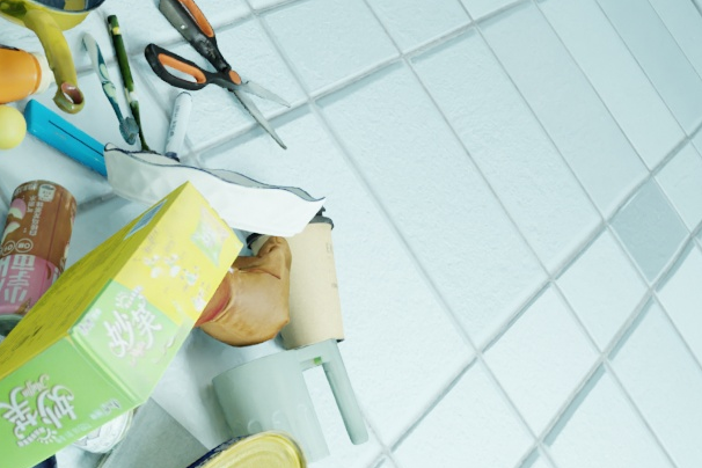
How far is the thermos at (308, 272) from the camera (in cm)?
108.8
